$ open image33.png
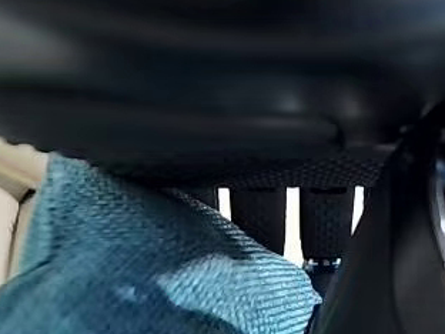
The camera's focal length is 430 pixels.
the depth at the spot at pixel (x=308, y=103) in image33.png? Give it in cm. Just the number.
6.0
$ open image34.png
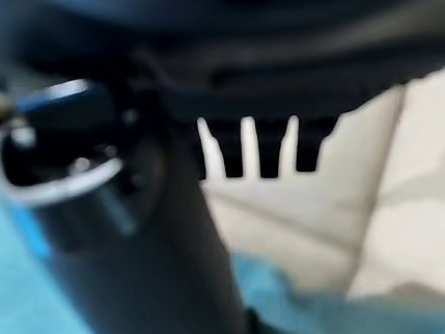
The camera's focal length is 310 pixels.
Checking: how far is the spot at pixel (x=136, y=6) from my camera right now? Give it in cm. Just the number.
4.8
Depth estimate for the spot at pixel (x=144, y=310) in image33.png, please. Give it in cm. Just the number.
7.6
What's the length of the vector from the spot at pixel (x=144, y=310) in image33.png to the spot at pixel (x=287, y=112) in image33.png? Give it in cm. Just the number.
4.2
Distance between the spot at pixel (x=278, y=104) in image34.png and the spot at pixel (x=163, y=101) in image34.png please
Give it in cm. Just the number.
2.3
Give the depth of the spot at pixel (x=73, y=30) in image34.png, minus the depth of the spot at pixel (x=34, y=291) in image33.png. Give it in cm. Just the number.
-2.5
